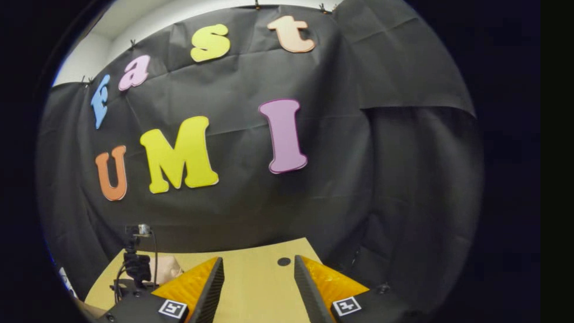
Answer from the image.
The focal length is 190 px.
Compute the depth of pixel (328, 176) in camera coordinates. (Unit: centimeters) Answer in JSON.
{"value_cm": 81.6}
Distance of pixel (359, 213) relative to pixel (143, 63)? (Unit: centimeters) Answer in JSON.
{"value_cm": 147.0}
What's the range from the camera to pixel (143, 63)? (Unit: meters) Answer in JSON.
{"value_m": 0.633}
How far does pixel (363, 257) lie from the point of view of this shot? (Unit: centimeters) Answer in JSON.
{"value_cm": 95.4}
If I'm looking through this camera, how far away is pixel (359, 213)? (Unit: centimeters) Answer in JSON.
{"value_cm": 88.1}
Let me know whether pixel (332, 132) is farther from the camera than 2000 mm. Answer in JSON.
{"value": false}
